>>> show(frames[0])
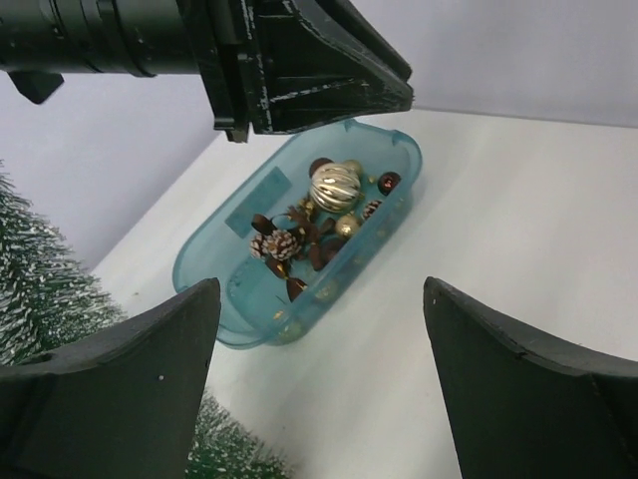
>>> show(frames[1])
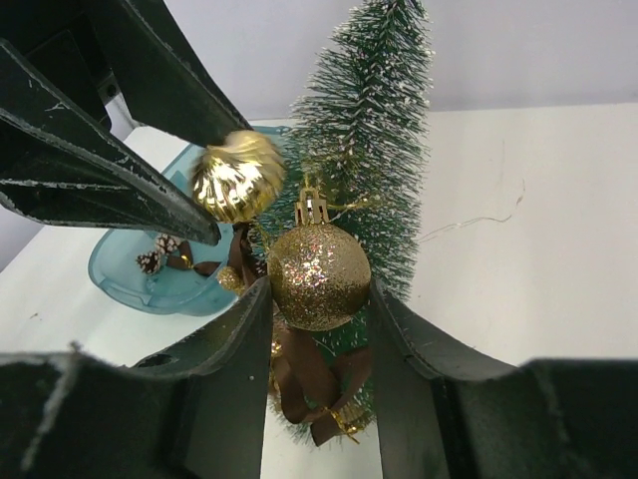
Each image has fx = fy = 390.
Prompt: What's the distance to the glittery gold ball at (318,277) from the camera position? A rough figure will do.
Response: 5 in

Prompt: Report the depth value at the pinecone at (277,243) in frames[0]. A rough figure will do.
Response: 22 in

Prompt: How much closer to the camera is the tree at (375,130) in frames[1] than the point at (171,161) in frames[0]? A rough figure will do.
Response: 28 in

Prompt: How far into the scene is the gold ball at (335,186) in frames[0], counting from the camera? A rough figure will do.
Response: 22 in

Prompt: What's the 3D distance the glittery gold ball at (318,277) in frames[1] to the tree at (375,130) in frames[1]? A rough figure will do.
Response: 4 in

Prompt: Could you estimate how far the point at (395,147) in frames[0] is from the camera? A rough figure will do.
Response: 22 in

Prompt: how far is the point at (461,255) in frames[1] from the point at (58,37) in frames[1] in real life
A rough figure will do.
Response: 19 in

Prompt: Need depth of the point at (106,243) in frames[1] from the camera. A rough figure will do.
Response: 23 in

